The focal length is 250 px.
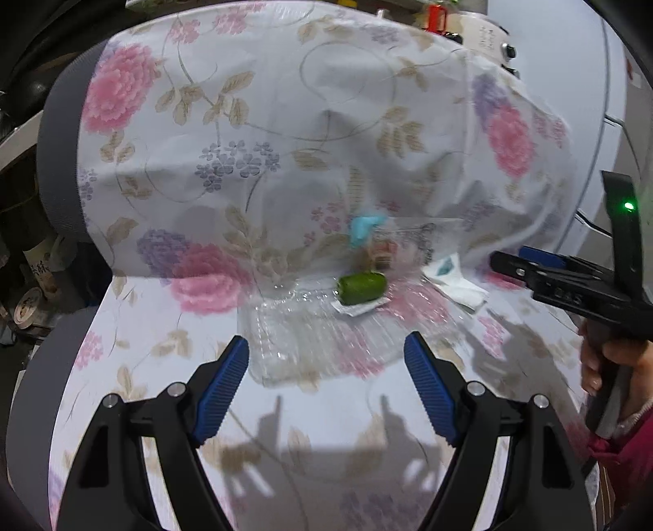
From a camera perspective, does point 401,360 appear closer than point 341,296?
Yes

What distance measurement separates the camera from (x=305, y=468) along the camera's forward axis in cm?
14.1

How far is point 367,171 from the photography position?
0.232 meters

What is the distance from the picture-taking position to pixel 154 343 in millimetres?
214

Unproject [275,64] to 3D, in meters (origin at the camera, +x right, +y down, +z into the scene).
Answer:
(-0.045, -0.189, 0.163)

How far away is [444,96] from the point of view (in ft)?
0.678

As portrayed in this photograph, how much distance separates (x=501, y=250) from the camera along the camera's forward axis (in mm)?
344

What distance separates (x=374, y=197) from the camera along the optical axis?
0.830ft

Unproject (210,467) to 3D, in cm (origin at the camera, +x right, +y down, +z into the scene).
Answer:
(-8.6, 14.3, 13.2)

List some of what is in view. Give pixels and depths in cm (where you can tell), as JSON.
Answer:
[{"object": "floral cloth", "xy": [285, 122], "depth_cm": 18.8}, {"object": "white paper packet", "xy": [457, 282], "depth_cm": 34.5}, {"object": "white appliance", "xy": [571, 81]}, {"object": "light blue scrap", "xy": [365, 228], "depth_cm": 26.2}, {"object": "clear plastic tray", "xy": [310, 339]}]

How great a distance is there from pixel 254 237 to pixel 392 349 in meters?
0.179

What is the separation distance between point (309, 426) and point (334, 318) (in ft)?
0.408

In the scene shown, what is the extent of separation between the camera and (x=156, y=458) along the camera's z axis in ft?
0.411

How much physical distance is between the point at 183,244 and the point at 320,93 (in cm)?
20.8

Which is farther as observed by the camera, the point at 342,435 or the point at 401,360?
the point at 401,360

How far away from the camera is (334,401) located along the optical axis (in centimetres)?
18.8

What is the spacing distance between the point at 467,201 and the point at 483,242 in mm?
96

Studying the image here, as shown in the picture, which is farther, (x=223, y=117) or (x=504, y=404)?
(x=223, y=117)
